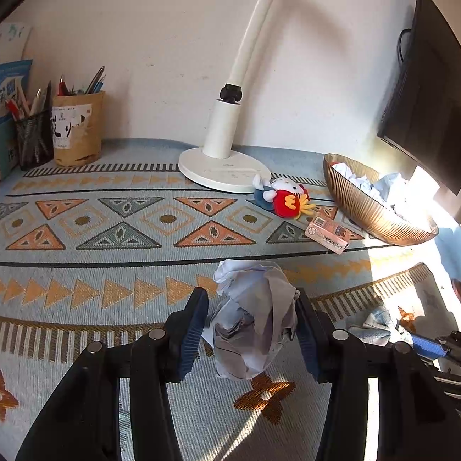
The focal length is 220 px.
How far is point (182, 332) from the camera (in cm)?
7.9
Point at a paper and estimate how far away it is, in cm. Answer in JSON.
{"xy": [250, 325], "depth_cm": 9.2}
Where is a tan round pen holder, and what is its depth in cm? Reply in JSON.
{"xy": [81, 111], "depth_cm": 21.3}
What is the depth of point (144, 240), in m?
0.20
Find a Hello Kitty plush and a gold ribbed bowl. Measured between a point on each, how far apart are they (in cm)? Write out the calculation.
Hello Kitty plush: pixel (284, 197), depth ≈ 27.6 cm
Gold ribbed bowl: pixel (372, 216), depth ≈ 27.8 cm
Difference across the image ≈ 13.6 cm
Depth difference = 27.8 - 27.6 = 0.2 cm
Distance = sqrt(difference across the image^2 + depth difference^2) = sqrt(13.6^2 + 0.2^2) = 13.6 cm
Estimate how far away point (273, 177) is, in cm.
40.2
